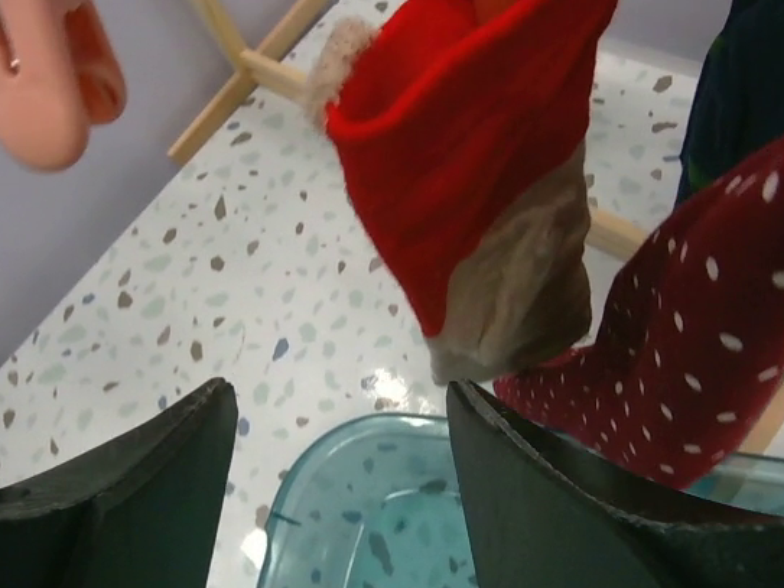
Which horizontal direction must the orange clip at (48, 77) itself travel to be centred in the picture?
Right
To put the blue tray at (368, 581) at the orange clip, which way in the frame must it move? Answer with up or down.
Up
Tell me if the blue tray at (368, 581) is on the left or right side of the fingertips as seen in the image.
Right
